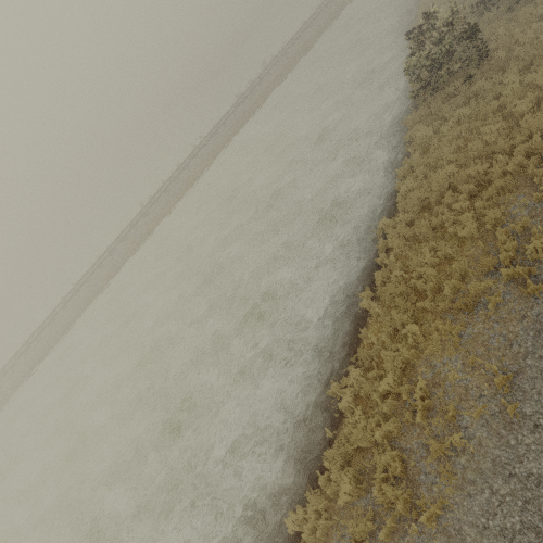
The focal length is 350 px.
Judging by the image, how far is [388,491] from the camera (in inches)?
276

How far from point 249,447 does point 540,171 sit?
1132cm

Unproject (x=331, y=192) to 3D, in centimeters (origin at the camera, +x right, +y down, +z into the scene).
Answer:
(282, -373, 1593)

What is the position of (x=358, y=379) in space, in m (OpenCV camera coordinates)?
(2.31, 2.80, 9.34)

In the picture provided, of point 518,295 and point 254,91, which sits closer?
point 518,295

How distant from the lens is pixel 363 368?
30.8 feet

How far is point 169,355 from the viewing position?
55.7 feet

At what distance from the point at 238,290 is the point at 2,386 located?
23423 mm

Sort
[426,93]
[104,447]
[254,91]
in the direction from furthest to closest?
[254,91] → [104,447] → [426,93]

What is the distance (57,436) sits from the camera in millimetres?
19978

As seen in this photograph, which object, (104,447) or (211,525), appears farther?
(104,447)

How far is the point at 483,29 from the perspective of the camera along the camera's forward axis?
575 inches

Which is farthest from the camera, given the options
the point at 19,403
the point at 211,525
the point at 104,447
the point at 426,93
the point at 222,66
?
the point at 222,66

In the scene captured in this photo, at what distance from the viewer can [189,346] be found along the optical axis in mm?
16333

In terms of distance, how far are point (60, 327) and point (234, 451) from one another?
74.4ft

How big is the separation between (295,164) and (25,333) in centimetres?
3499

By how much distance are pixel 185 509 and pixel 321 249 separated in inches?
388

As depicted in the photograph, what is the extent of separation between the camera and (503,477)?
6482 mm

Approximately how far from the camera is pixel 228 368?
45.1 ft

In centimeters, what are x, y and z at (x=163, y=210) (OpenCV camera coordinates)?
(-919, -534, 2949)

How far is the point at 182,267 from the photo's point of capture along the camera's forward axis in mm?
21884

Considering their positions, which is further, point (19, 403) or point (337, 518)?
point (19, 403)
